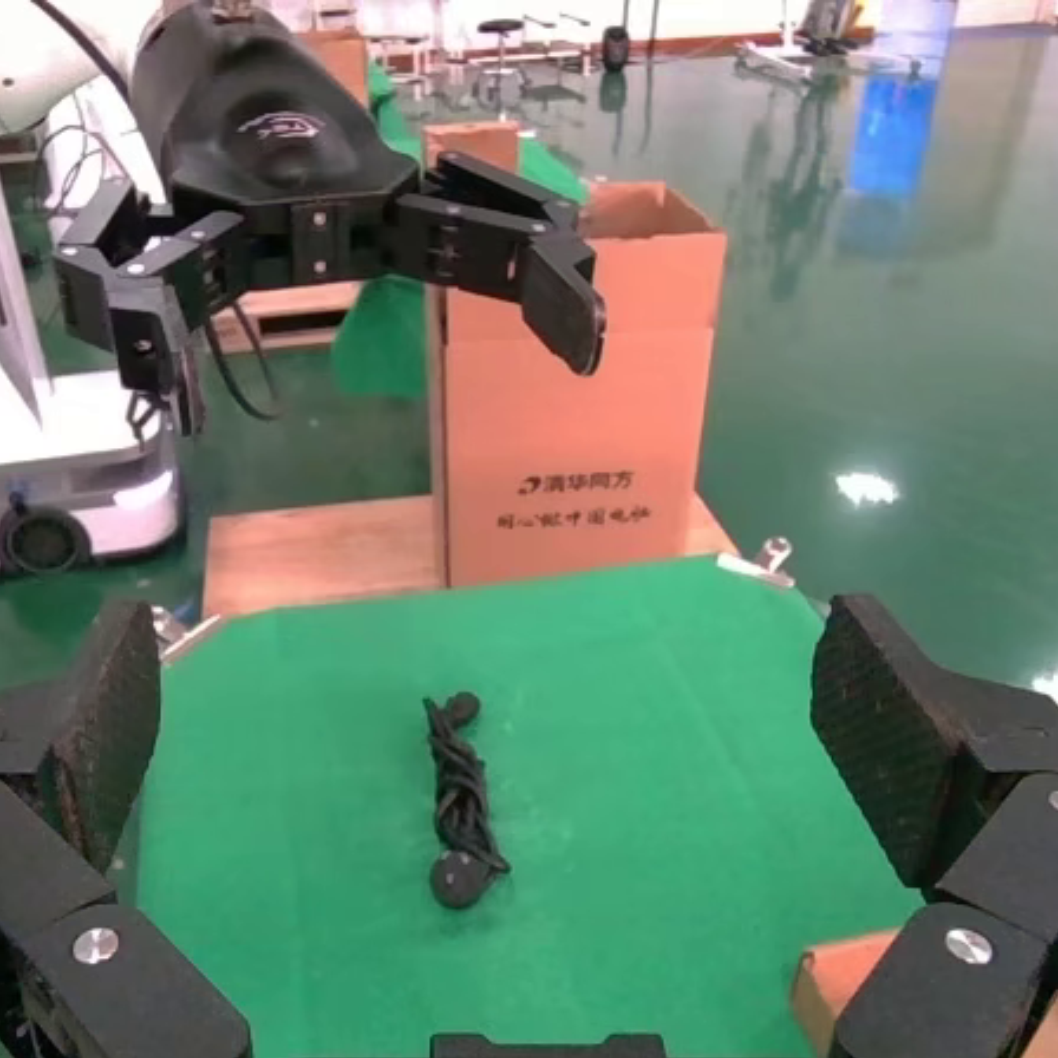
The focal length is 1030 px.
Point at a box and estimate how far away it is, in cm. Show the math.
Position in the image: (563, 447)
Edge pixels: (437, 388), (706, 379)
Size in pixels = √((706 - 437)² + (388 - 379)²) = 269 px
Actual size ≈ 39.5 cm
Distance from the camera = focal length · actual size / size in pixels = 1030 · 39.5 / 269 = 151.2 cm
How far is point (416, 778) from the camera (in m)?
0.785
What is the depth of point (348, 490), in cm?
250.5
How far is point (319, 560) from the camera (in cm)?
218.2
